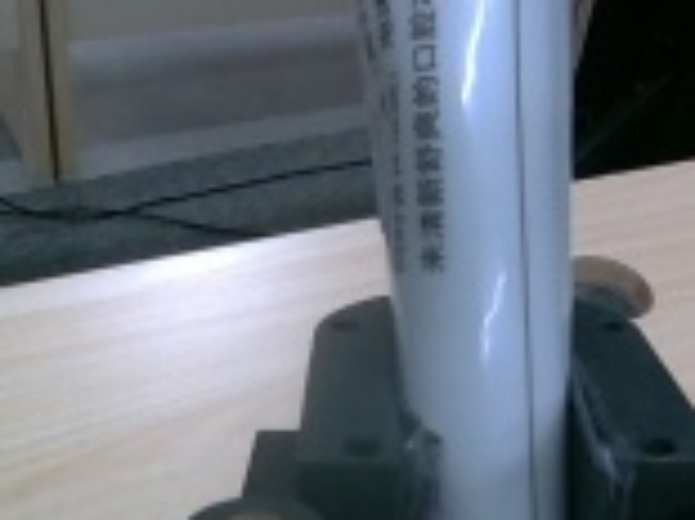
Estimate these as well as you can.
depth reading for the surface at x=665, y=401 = 83 mm
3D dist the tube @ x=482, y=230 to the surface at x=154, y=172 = 1671 mm
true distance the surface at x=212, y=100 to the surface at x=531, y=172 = 1828 mm
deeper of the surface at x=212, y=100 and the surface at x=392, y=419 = the surface at x=212, y=100
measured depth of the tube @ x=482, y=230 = 82 mm
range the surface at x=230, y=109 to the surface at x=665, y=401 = 1829 mm
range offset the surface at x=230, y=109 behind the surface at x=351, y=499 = 1795 mm
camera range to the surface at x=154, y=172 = 1711 mm
